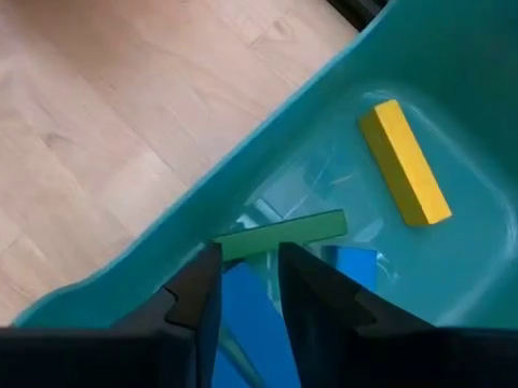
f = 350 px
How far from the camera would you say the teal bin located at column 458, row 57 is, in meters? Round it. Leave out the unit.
0.19
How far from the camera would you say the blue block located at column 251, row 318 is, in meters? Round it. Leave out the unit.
0.20
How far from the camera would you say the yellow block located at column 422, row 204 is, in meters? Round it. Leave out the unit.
0.20
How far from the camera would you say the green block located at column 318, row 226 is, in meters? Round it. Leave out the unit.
0.20
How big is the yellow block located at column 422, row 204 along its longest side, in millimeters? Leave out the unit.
74
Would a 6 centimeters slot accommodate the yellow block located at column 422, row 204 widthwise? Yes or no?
Yes
